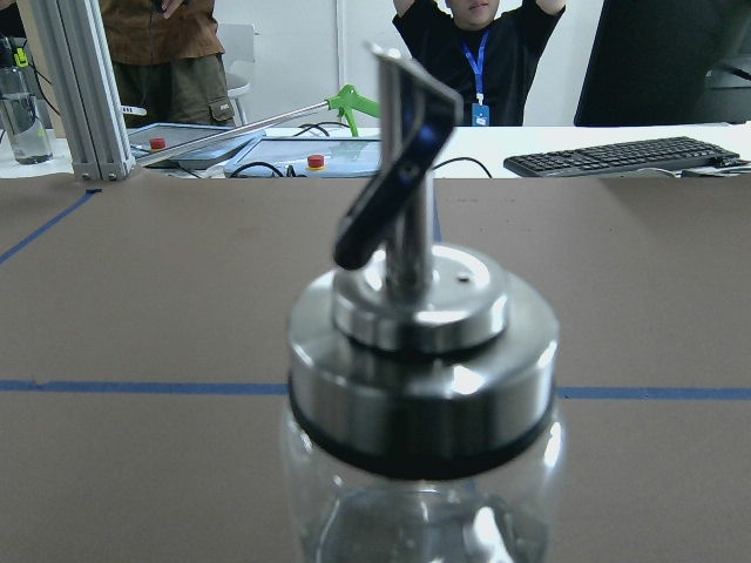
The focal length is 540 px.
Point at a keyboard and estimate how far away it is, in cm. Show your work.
Location: (674, 153)
Edges: (509, 169), (724, 149)
Apparent span = √((724 − 509)² + (169 − 149)²) = 216 px
Actual span ≈ 43.4 cm
Distance = focal length × actual span ÷ apparent span = 540 × 43.4 ÷ 216 = 108.5 cm
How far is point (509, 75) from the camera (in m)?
1.61
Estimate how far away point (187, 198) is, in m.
0.62
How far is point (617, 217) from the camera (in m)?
0.56
